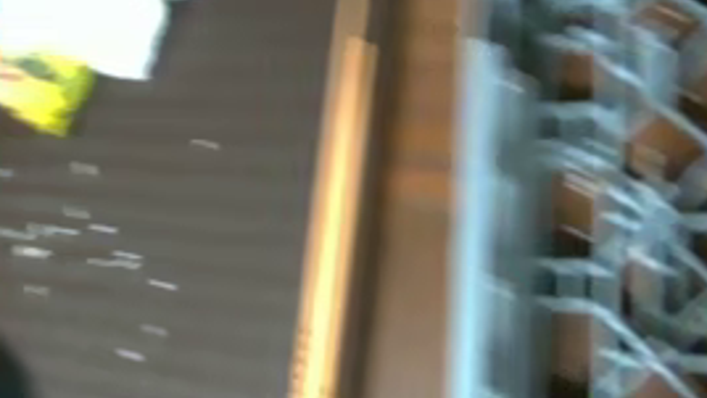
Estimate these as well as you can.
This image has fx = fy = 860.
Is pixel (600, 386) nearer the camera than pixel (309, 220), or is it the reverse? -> pixel (600, 386)
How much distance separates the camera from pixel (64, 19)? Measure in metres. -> 0.468 m
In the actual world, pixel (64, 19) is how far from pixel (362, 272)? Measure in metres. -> 0.223 m
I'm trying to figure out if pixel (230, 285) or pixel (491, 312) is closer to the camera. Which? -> pixel (491, 312)
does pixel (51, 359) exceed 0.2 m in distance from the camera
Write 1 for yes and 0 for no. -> 1
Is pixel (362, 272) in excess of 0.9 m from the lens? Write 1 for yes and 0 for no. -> 0
